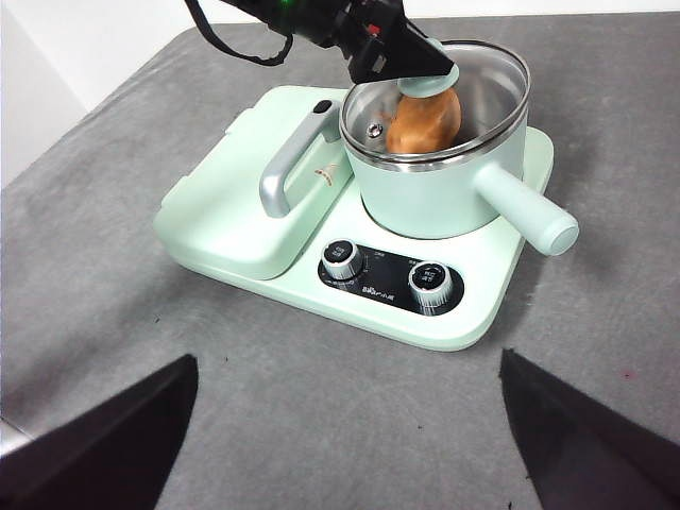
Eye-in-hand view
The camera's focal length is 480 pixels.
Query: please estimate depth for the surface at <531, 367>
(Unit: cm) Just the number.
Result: 11.1
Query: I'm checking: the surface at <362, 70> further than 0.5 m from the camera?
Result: No.
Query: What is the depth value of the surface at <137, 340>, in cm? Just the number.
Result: 51.8
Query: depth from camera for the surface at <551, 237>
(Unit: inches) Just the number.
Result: 12.6
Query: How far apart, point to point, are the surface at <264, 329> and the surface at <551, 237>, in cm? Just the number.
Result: 28.8
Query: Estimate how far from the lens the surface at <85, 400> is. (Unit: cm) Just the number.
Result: 48.7
